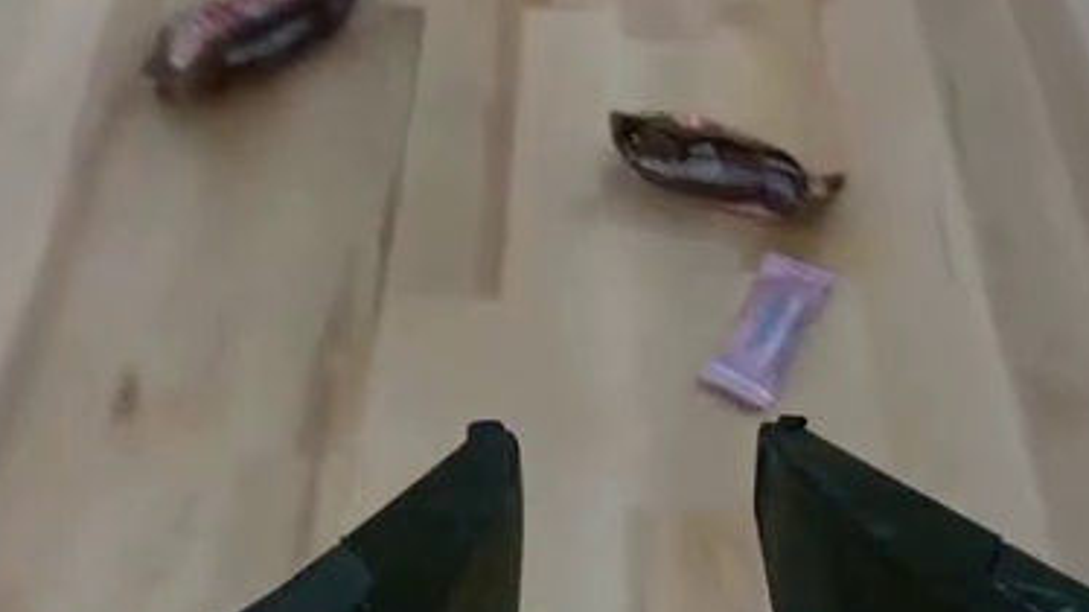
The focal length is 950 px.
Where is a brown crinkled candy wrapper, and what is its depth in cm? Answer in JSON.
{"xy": [694, 155], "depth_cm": 35.0}
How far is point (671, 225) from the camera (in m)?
0.359
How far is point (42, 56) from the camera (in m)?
0.411
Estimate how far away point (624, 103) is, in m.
0.394
